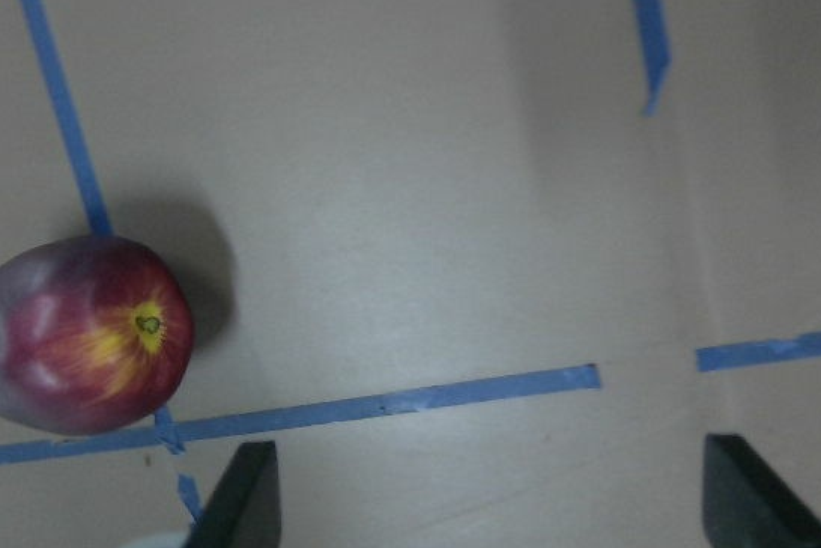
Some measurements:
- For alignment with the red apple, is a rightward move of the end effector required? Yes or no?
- No.
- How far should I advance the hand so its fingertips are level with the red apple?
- 3.4 in along the approach axis.
